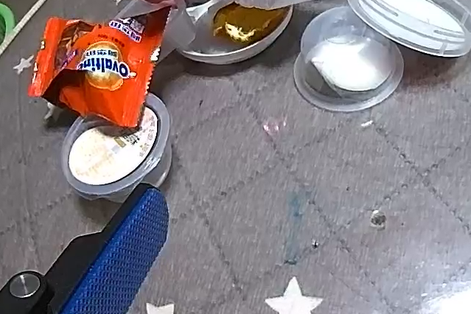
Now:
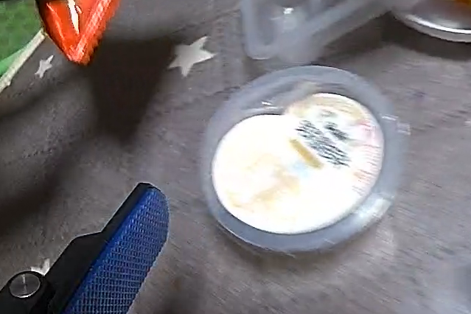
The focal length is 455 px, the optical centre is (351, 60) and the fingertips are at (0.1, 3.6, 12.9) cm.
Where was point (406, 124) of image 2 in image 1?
[192, 121]
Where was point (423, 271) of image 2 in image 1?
[208, 208]
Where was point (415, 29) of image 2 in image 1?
[194, 60]
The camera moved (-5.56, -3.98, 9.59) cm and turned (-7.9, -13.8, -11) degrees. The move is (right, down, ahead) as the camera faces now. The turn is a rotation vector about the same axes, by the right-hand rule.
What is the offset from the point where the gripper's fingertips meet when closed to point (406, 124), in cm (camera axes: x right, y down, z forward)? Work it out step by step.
Same point in image 1: (192, 121)
Lens distortion: too large to triangulate
Depth by eye: about 18.8 cm
Right of the camera = (x - centre x) * depth / focal length = (406 - 351) * 18.8 / 455 = 2.3 cm
Down from the camera = (y - centre y) * depth / focal length = (124 - 60) * 18.8 / 455 = 2.6 cm
From the fingertips = (right, down, depth) - fingertips = (2.3, 2.6, 18.8) - (0.1, 3.6, 12.9) = (2.2, -1.0, 5.9) cm
Is that point where the fingertips would close? no
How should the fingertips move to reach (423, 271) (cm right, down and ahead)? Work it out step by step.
Same point in image 1: (208, 208)
Lens distortion: large, but it has little effect on this depth
With the camera's turn undone = (208, 208) rotated by (7.9, 13.8, 11) degrees = (306, 119)
Parallax in y = 119 - 271 = -152 px
Pixels from centre = 119 - 60 = 59 px
Depth = (focal length * move down - pixels from centre * move ahead) / parallax = (455 * (-3.98) - 59 * 9.59) / (-152) = (-1810.9 - 565.81) / (-152) = -2376.71 / (-152) = 15.6 cm
Right of the camera: about 2.7 cm
Down from the camera: about 7.9 cm
From the fingertips = (right, down, depth) - fingertips = (2.7, 7.9, 15.6) - (0.1, 3.6, 12.9) = (2.6, 4.3, 2.7) cm
Is that point where the fingertips would close? no
